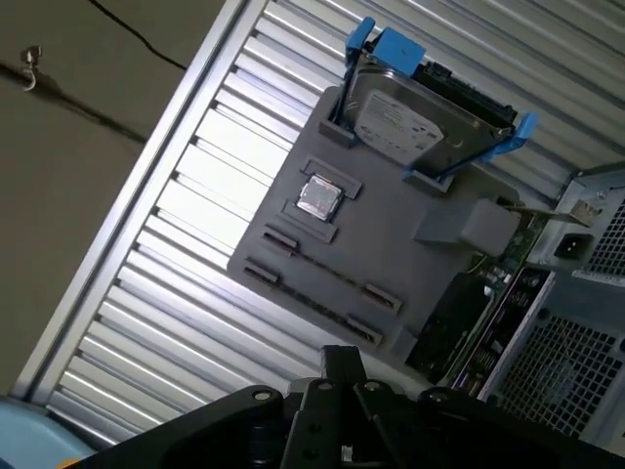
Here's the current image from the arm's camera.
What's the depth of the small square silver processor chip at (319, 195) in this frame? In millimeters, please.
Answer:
~356mm
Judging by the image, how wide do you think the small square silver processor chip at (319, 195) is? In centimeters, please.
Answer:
~3.5cm
